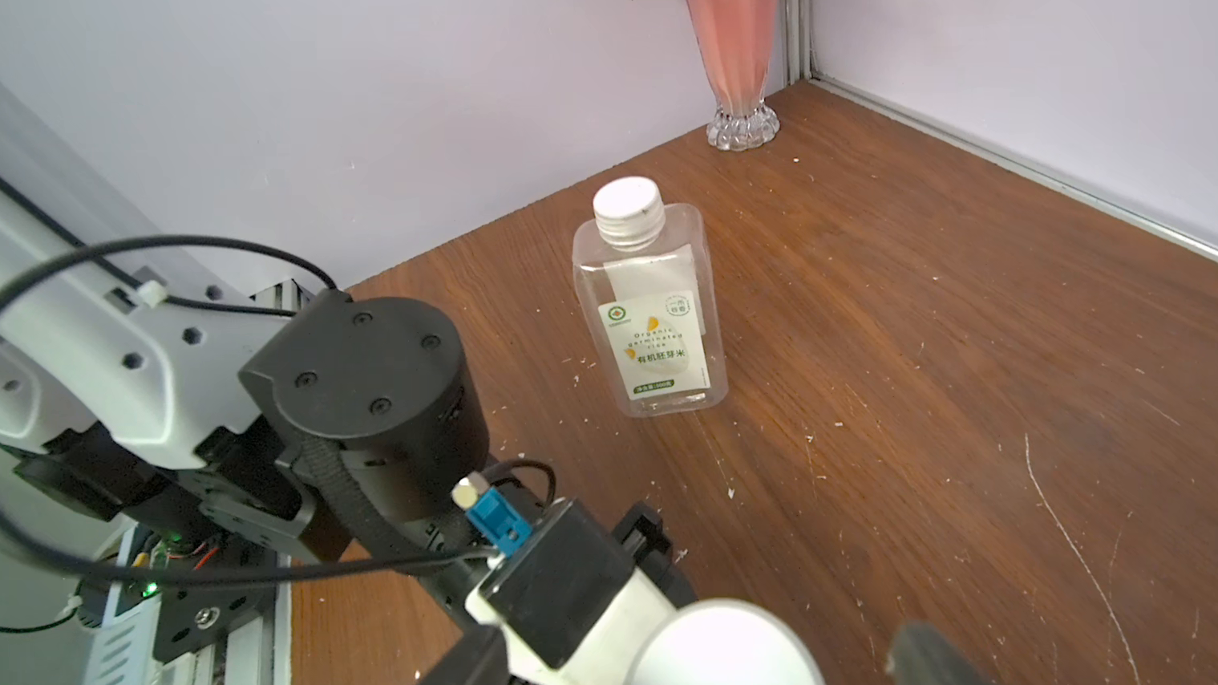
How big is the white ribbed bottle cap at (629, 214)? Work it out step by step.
Physical size ≈ 4.2 cm
Endpoints: (622, 178), (636, 247)
Size in pixels = √((636 − 622)² + (247 − 178)²) = 70 px
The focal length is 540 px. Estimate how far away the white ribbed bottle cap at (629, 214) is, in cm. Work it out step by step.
Distance = focal length × physical size / size in pixels = 540 × 4.2 / 70 = 32.4 cm
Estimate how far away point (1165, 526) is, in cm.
30.3
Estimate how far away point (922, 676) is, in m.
0.09
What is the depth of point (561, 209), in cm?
65.0
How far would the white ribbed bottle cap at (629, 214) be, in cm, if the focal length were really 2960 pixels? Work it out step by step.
Distance = focal length × physical size / size in pixels = 2960 × 4.2 / 70 = 177.6 cm
